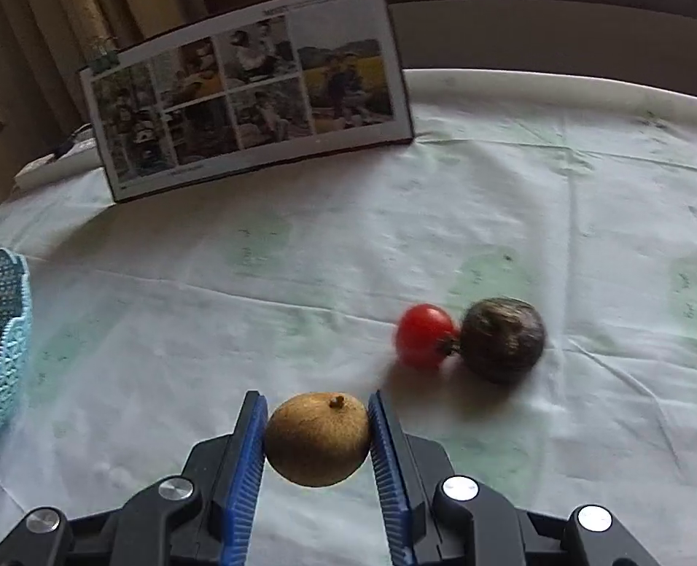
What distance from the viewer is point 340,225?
0.288m

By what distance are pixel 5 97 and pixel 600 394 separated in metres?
1.079

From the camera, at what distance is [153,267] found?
30.2cm

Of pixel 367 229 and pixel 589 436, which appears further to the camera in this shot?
pixel 367 229

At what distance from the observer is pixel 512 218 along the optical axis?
10.26 inches

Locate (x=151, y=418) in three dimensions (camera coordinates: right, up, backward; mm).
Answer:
(-99, -69, -205)

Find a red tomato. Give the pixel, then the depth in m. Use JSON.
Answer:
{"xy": [424, 335], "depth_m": 0.187}

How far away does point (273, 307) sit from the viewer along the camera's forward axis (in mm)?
247

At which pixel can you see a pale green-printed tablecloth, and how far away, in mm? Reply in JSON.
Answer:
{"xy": [577, 217], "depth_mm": 249}

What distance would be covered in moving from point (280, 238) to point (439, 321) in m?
0.141

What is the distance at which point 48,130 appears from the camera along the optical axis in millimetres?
800

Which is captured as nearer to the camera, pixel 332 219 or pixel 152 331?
pixel 152 331

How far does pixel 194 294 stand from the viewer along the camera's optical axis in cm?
27.0

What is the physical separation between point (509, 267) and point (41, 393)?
292mm

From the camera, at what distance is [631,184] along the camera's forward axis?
261mm

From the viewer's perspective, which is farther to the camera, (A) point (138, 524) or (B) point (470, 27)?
(B) point (470, 27)

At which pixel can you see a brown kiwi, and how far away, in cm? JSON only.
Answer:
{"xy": [318, 440], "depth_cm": 10.5}

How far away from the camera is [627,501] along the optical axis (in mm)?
132

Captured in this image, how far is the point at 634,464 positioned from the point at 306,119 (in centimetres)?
33.3

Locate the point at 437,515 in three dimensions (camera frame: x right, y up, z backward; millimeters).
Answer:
(17, -43, -74)
